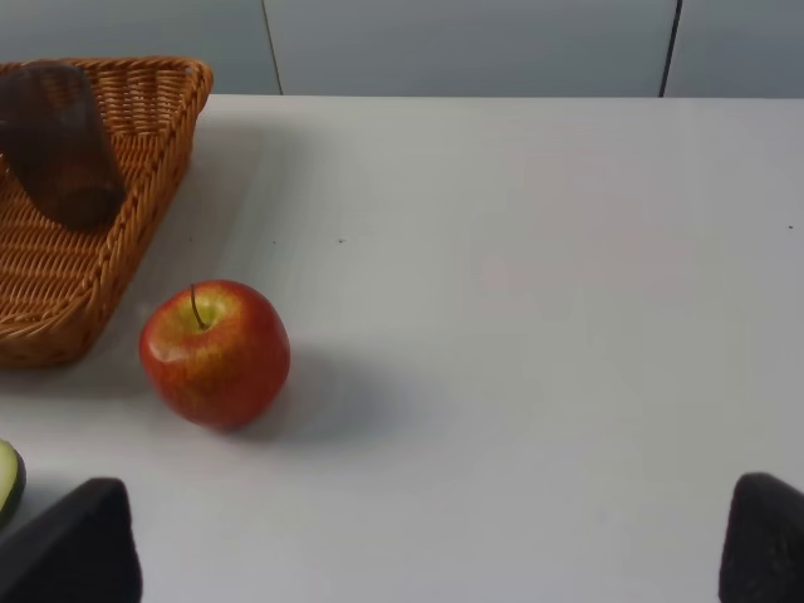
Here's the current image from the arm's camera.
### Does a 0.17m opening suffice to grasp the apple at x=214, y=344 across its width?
Yes.

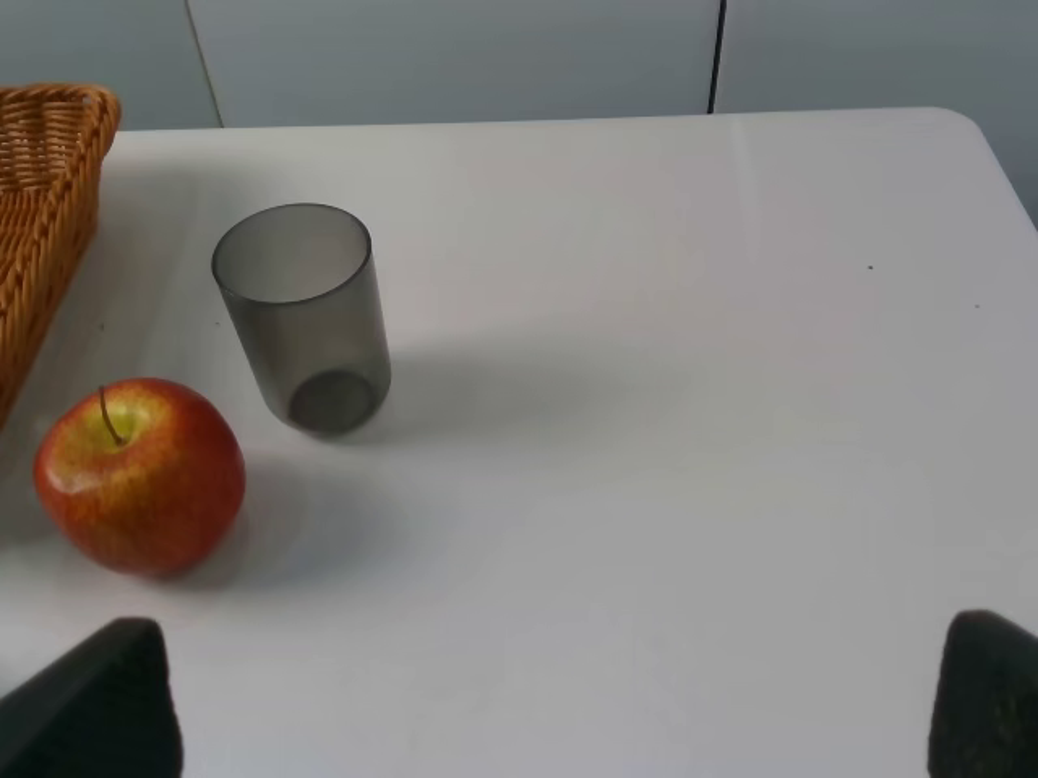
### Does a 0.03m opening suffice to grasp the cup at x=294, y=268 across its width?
No.

